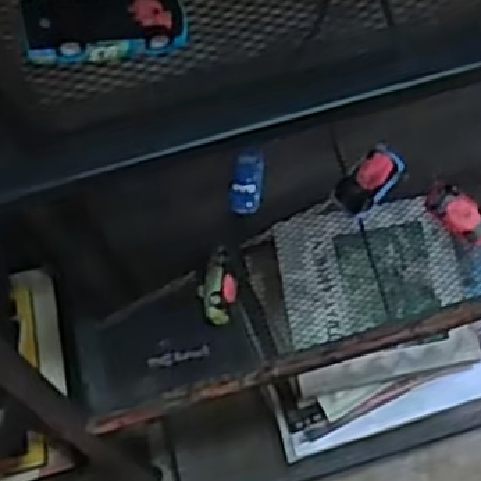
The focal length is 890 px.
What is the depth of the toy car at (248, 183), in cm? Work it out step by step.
Edges: (250, 151), (243, 216)
True span: about 6.1 cm
Apparent span = sqrt((250 - 243)^2 + (216 - 151)^2) = 65 px
Distance from the camera = focal length * true span / apparent span = 890 * 6.1 / 65 = 83.5 cm
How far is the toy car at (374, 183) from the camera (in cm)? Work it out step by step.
Edges: (397, 153), (344, 209)
True span: about 7.1 cm
Apparent span = sqrt((397 - 344)^2 + (209 - 153)^2) = 77 px
Distance from the camera = focal length * true span / apparent span = 890 * 7.1 / 77 = 82.1 cm
